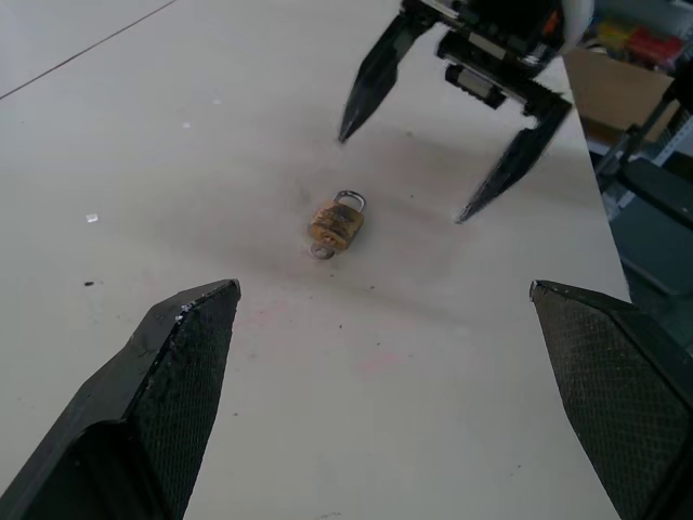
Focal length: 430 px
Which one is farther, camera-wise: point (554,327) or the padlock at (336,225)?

the padlock at (336,225)

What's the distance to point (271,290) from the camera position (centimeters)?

19 centimeters

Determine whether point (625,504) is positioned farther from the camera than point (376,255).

no

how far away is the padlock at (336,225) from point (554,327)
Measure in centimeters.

14 centimeters

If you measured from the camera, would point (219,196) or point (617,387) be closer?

point (617,387)

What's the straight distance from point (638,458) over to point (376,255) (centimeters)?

16 centimeters

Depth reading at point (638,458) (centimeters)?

7 centimeters

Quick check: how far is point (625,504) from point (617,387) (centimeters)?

2 centimeters

